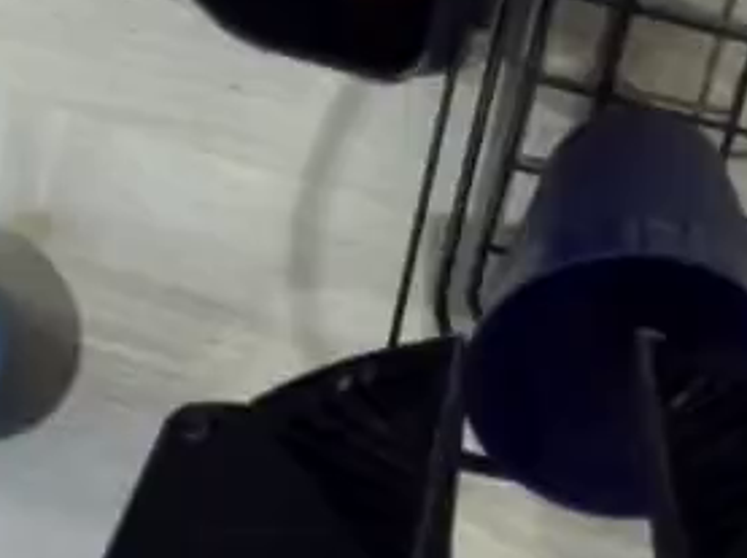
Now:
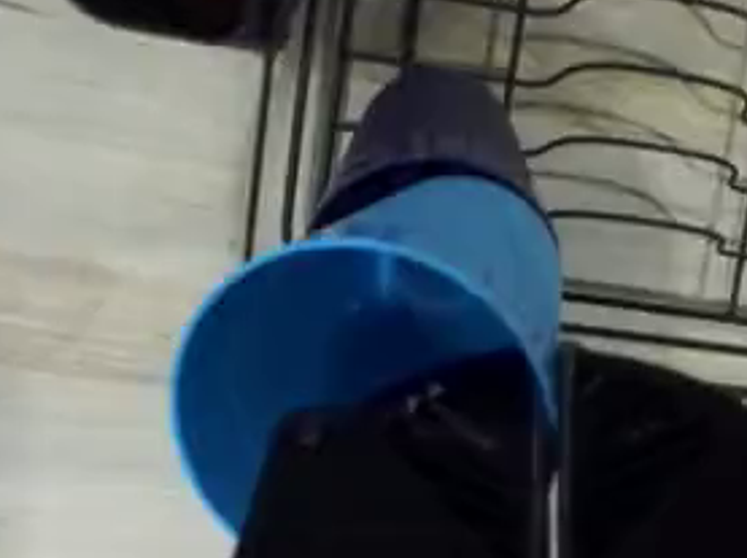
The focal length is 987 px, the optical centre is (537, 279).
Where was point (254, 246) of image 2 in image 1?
[410, 292]
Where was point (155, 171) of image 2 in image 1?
[293, 195]
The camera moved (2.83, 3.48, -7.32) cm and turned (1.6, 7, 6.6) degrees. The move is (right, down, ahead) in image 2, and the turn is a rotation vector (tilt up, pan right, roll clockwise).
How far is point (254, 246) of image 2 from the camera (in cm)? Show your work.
Same point in image 1: (410, 292)
Lens distortion: small
With the camera's turn undone = (410, 292) rotated by (-1.6, -7, -6.6) degrees = (289, 342)
Disparity in y = 342 - 246 = 96 px
Pixels from centre = 342 - 279 = 63 px
Depth = (focal length × move down - pixels from centre × move ahead) / disparity = (987 × 3.48 - 63 × (-7.32)) / 96 = (3434.76 - (-461.16)) / 96 = 3895.92 / 96 = 40.6 cm
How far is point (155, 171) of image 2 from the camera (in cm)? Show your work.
Same point in image 1: (293, 195)
Lens distortion: small
With the camera's turn undone = (293, 195) rotated by (-1.6, -7, -6.6) degrees = (154, 257)
Disparity in y = 257 - 171 = 86 px
Pixels from centre = 257 - 279 = -22 px
Depth = (focal length × move down - pixels from centre × move ahead) / disparity = (987 × 3.48 - (-22) × (-7.32)) / 86 = (3434.76 - 161.04) / 86 = 3273.72 / 86 = 38.1 cm
